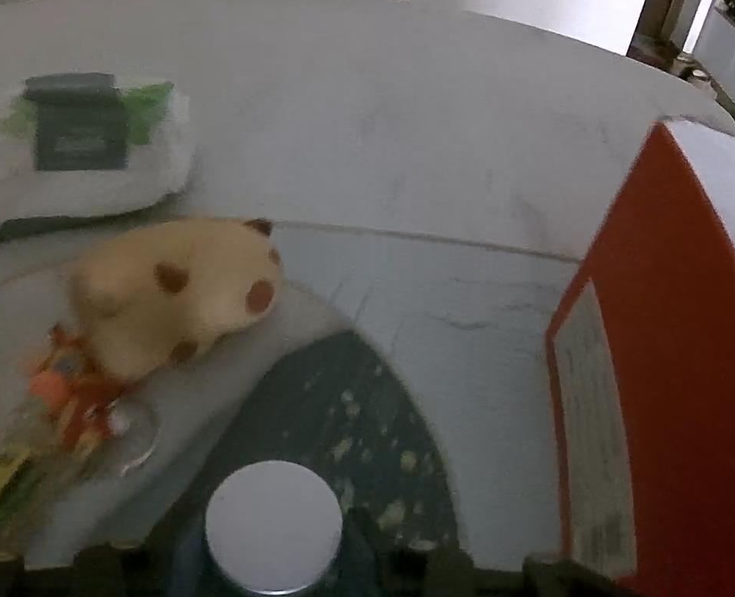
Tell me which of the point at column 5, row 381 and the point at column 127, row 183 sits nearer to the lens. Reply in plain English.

Of the point at column 5, row 381 and the point at column 127, row 183, the lower depth value goes to the point at column 5, row 381.

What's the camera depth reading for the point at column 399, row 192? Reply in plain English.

The camera sees the point at column 399, row 192 at a depth of 27.5 cm.

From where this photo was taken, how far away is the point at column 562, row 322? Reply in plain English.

The point at column 562, row 322 sits 21.0 cm from the camera.

